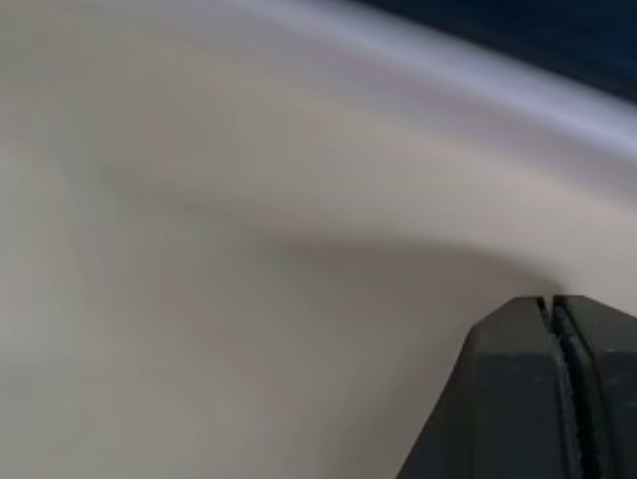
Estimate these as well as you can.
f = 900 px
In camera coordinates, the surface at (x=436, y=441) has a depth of 71 mm.
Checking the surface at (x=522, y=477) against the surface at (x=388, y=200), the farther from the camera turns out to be the surface at (x=388, y=200).
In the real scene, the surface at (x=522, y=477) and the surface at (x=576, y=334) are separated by 19 mm, point to point.
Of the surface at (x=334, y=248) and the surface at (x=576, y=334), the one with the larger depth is the surface at (x=334, y=248).
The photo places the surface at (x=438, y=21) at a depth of 91 mm.
